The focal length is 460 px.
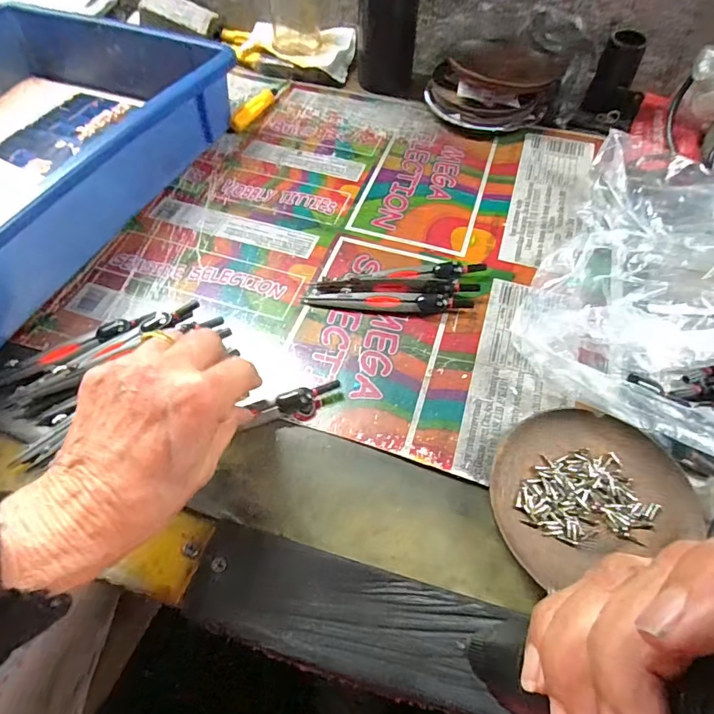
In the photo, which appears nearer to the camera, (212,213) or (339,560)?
(339,560)

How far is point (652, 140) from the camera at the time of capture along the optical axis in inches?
18.89

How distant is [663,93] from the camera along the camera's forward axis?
533 mm

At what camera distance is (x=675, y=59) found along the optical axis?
0.501 metres

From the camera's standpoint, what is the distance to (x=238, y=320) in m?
0.348

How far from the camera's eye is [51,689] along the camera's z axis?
1.343 feet

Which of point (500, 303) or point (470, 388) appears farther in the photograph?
point (500, 303)

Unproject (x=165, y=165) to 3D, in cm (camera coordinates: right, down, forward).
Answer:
(-17.6, -17.7, 42.2)

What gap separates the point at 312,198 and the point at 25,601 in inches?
14.37

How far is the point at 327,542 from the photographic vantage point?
26.0cm

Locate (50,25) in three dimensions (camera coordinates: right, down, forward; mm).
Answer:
(-331, -358, 495)

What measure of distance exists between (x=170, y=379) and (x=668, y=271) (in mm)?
383

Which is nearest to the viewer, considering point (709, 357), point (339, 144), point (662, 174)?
point (709, 357)

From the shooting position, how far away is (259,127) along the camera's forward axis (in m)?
0.495

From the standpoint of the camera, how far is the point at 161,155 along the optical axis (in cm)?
41.1

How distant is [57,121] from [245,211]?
252mm

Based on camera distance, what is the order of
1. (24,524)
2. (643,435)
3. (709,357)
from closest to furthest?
(24,524), (643,435), (709,357)

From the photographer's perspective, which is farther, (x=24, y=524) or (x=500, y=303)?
(x=500, y=303)

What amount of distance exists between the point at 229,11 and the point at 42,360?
0.526 meters

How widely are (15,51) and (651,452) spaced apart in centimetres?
71.4

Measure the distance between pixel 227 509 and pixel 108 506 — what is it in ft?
0.284

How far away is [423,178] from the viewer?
0.452 meters

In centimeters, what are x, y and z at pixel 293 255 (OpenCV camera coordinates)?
(-5.4, -8.6, 38.9)
